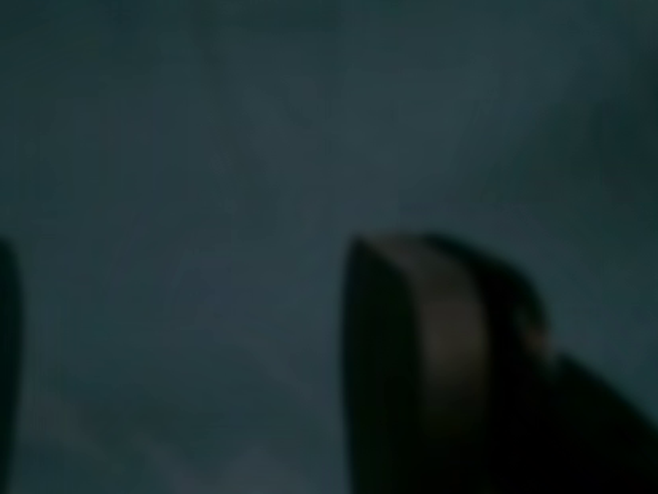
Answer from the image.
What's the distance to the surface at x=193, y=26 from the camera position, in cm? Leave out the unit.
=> 19.1
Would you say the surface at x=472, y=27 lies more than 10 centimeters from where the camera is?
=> Yes.
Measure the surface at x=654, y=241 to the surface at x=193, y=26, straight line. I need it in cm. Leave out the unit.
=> 10.7
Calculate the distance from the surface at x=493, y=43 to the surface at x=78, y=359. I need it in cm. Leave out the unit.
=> 11.0
